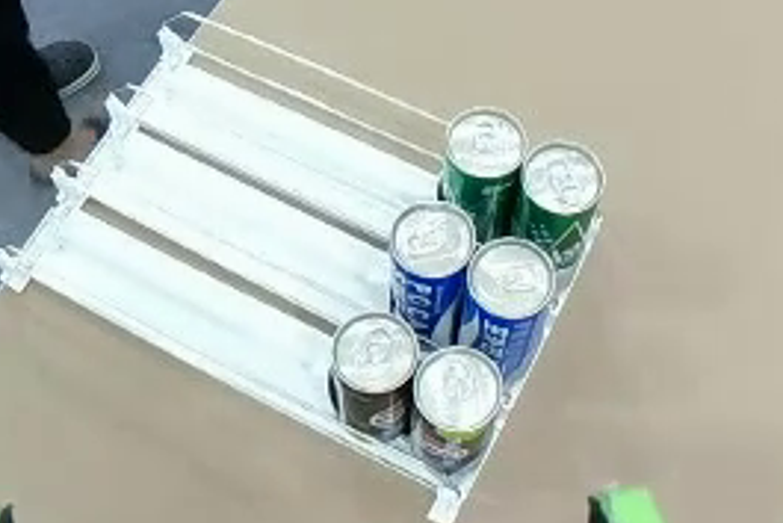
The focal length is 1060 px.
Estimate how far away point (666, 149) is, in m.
0.804
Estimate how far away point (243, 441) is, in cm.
72.1
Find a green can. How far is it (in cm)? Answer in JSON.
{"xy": [483, 140], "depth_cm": 65.8}
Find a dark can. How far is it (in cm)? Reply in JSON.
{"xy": [376, 353], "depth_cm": 61.4}
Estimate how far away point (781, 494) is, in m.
0.669
